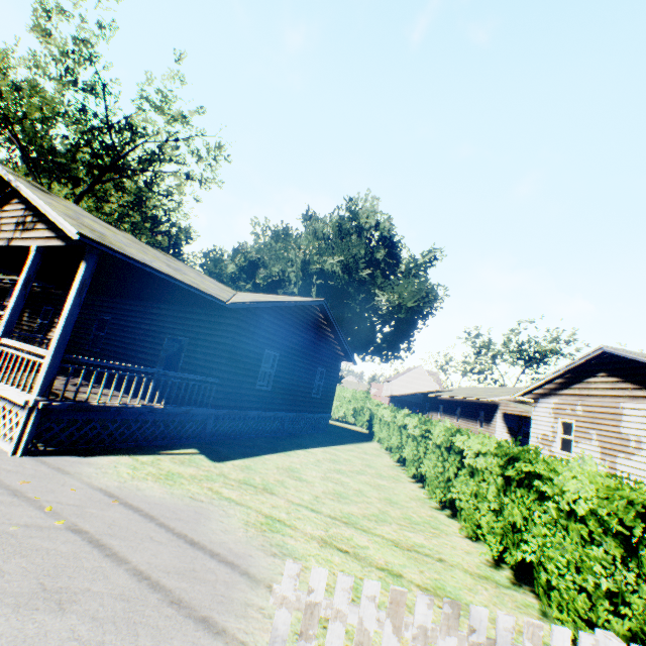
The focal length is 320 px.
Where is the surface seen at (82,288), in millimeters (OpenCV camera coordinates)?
(-5220, -755, 7004)

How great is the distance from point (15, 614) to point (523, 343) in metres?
53.7

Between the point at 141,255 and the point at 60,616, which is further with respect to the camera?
the point at 141,255

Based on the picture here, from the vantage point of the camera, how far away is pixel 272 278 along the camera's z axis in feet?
122

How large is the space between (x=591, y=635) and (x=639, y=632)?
6.51 feet

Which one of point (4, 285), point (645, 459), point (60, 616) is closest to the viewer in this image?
point (60, 616)

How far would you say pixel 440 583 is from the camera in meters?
5.08

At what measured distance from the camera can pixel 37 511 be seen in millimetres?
4641

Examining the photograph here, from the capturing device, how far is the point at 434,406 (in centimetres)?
4066

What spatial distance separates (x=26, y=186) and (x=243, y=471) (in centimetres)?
923

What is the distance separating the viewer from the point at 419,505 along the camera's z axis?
8969 mm

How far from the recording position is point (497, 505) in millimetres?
6328

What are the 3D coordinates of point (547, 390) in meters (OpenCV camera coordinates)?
(11.91, 3.56, 17.12)

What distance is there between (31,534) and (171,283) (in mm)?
6384

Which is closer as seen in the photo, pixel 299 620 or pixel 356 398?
pixel 299 620

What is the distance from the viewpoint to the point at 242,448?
35.9ft

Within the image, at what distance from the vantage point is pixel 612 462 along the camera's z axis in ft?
41.5

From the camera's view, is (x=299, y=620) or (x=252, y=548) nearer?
(x=299, y=620)

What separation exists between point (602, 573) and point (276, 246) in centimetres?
4008

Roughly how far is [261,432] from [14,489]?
9059 millimetres

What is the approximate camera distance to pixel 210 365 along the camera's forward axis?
11352 millimetres

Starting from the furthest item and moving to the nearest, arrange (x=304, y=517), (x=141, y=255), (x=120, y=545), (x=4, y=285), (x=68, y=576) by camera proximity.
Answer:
(x=4, y=285) > (x=141, y=255) > (x=304, y=517) > (x=120, y=545) > (x=68, y=576)

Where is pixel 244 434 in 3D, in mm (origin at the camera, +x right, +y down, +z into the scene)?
(-3249, 4632, 13414)
